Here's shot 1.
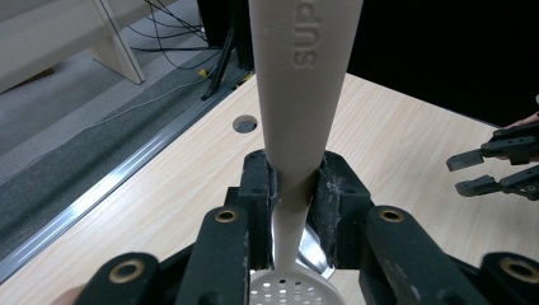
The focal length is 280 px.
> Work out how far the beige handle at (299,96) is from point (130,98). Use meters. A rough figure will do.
1.8 meters
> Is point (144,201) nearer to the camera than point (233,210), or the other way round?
point (233,210)
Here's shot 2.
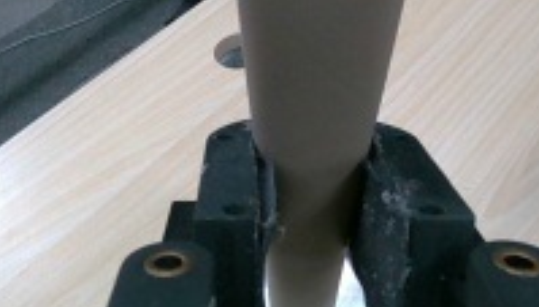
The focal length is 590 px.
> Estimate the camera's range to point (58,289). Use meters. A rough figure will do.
0.4 meters
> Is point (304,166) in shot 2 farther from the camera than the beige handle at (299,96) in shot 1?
yep
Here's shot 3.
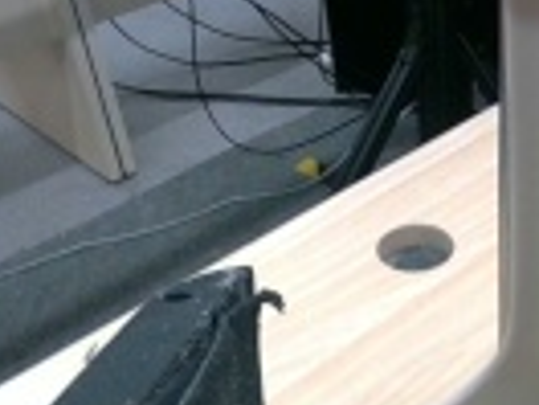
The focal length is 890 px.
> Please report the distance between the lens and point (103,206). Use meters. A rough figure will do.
1.9 meters
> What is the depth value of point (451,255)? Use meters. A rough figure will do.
0.6 meters
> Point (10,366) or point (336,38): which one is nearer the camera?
point (10,366)
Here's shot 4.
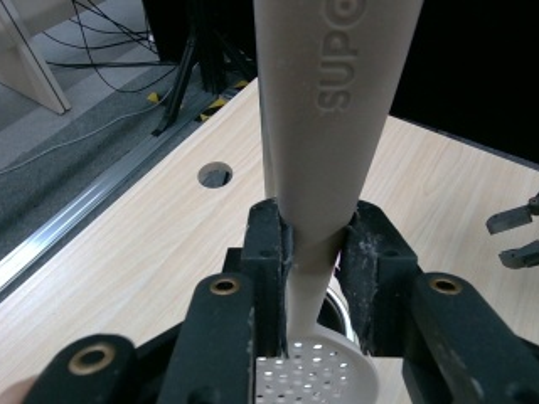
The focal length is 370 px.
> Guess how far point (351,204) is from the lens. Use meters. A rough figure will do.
0.1 meters
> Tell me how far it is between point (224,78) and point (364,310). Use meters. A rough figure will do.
1.7 meters
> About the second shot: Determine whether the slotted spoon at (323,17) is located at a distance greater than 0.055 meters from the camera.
yep
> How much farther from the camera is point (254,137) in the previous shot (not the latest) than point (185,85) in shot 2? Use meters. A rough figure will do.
1.5 meters
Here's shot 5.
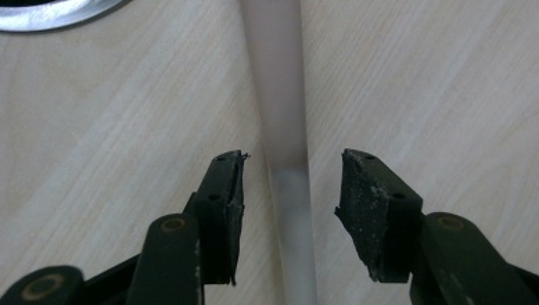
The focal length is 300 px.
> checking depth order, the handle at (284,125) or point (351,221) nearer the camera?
point (351,221)
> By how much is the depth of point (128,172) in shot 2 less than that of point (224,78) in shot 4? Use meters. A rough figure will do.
1.2 meters
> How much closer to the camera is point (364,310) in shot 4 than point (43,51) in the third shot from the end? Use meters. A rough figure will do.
1.8 meters
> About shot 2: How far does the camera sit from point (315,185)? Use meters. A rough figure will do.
0.1 meters
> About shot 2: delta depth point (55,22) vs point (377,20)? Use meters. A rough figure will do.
1.6 meters
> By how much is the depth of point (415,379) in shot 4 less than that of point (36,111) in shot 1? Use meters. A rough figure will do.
1.5 meters
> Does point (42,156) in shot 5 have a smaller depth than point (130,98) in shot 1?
yep
